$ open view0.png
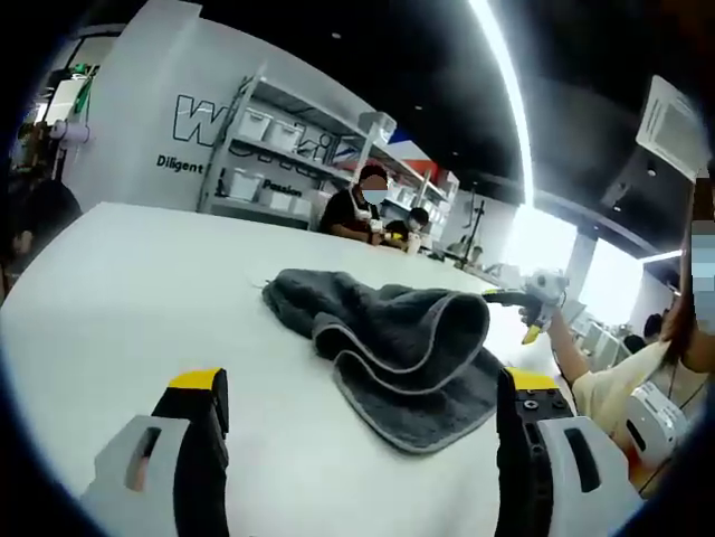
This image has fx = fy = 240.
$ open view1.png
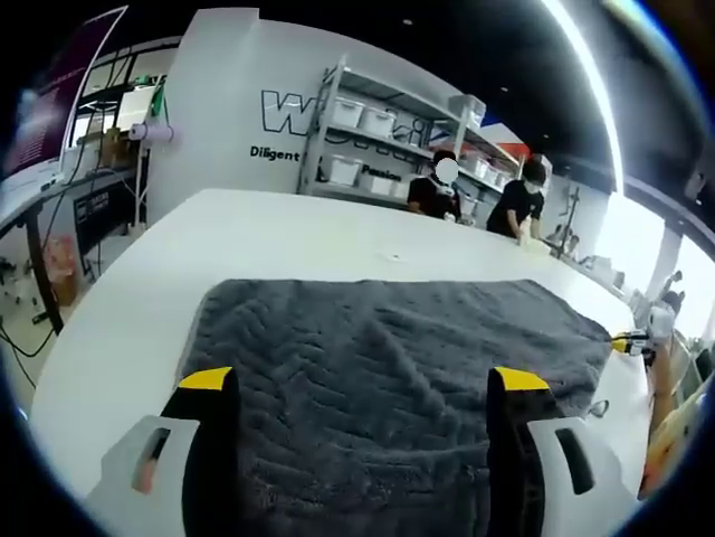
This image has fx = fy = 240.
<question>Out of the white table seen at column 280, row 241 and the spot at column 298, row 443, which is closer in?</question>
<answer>The spot at column 298, row 443 is closer.</answer>
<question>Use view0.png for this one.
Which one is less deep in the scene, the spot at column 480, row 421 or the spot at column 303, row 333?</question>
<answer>It's the spot at column 480, row 421.</answer>
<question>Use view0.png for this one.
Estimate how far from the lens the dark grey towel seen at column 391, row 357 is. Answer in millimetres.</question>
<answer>Looks like 246 mm.</answer>
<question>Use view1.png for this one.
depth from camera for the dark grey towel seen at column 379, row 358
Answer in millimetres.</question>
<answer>It's about 189 mm away.</answer>
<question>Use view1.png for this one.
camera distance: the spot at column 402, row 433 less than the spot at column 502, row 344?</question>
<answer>yes</answer>
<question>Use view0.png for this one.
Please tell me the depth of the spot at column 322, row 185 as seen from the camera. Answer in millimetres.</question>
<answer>Depth: 3050 mm.</answer>
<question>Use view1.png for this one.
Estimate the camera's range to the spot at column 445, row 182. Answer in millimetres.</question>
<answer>It's about 1826 mm away.</answer>
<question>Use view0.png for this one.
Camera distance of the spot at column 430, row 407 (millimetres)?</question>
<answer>That's 201 mm.</answer>
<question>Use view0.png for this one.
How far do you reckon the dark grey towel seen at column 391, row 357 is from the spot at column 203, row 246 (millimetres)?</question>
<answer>~456 mm</answer>
